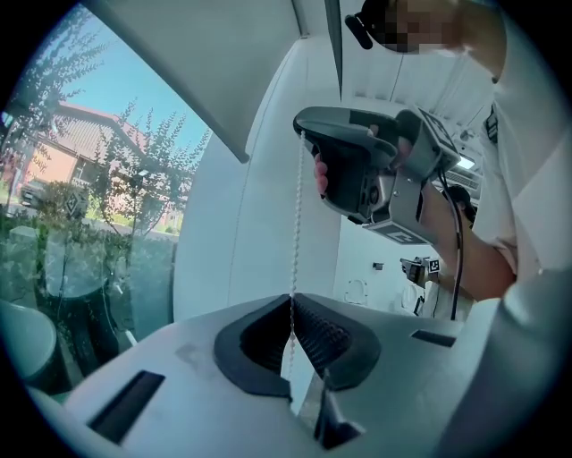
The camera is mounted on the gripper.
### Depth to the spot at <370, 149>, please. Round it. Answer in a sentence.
Its depth is about 4in.

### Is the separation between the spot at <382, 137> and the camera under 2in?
No.

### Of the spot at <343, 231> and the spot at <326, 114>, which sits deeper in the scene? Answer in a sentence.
That would be the spot at <343, 231>.

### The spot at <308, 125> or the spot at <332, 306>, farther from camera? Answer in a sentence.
The spot at <308, 125> is farther.

